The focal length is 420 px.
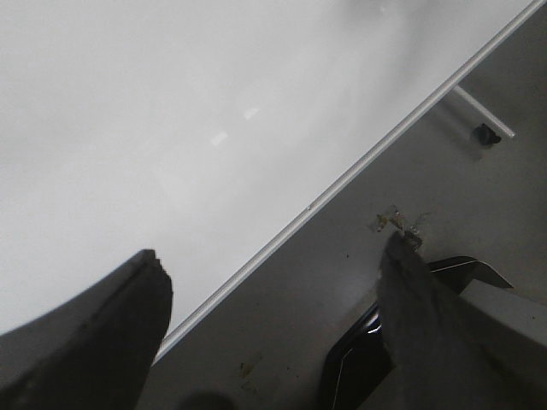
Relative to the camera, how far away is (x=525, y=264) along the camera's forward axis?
1143mm

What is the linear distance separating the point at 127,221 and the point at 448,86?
0.398 m

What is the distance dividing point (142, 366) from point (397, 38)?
0.410 meters

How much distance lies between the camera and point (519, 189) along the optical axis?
47.19 inches

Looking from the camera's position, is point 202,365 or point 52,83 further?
point 202,365

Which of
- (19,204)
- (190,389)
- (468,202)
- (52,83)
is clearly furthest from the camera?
(468,202)

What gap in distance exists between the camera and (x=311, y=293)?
1.141m

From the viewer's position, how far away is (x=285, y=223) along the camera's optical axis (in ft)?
1.536

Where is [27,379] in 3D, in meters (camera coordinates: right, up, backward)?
(-0.037, -0.029, -0.063)

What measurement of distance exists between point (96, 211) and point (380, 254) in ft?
3.140

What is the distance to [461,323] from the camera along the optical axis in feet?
0.259

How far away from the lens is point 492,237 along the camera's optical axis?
3.820 ft

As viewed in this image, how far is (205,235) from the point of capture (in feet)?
1.326

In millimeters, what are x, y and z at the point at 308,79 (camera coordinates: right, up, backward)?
(32, 99, -387)

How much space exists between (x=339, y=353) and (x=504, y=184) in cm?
67.0

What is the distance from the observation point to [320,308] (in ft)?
3.702

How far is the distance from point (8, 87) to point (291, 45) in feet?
0.701

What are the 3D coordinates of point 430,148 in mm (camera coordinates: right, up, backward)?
(460, 111, -1240)

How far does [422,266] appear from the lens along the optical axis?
101 millimetres

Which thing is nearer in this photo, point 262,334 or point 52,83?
point 52,83

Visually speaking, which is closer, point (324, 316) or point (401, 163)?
point (324, 316)

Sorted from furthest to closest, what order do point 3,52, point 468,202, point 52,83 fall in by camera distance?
1. point 468,202
2. point 52,83
3. point 3,52
